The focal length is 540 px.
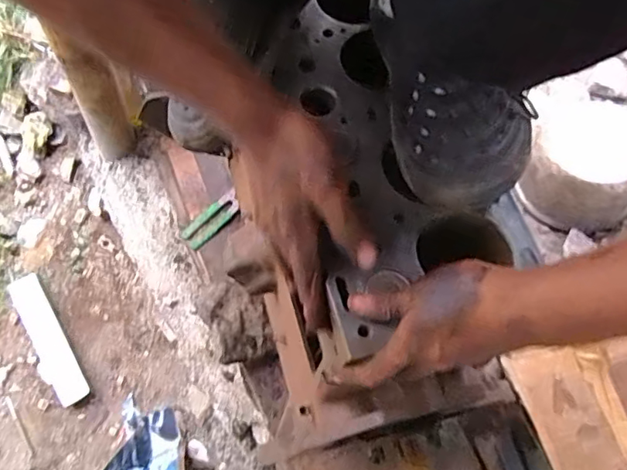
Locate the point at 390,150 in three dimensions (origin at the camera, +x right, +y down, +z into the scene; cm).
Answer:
(6.7, -7.5, 49.3)

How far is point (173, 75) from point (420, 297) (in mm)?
220

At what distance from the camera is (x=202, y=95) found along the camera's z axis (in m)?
0.348

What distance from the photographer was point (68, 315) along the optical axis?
135.1cm

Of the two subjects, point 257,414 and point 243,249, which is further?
point 257,414

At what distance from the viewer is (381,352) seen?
0.402 meters

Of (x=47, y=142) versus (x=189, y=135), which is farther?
(x=47, y=142)

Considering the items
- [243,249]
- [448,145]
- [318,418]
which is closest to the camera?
[448,145]

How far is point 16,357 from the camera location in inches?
51.38

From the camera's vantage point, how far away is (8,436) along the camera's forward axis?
123.9cm

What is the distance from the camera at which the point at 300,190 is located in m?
0.365

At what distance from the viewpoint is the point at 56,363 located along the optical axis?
1310 mm

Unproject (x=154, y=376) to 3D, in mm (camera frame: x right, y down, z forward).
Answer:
(-407, 359, 1308)

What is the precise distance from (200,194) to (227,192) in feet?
0.182

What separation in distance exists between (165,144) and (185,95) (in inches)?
30.85

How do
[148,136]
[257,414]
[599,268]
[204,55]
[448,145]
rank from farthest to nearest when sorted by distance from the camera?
[148,136] → [257,414] → [448,145] → [204,55] → [599,268]

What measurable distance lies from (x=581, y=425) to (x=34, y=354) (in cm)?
122.2

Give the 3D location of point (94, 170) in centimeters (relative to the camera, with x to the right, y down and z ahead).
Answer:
(-47.3, -13.9, 112.4)

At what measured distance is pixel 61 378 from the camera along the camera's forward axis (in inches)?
51.02

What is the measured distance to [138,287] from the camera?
1.385 metres

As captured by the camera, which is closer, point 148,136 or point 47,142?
point 148,136

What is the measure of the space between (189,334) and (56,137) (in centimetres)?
84.5

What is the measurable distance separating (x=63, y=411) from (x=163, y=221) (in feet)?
2.013
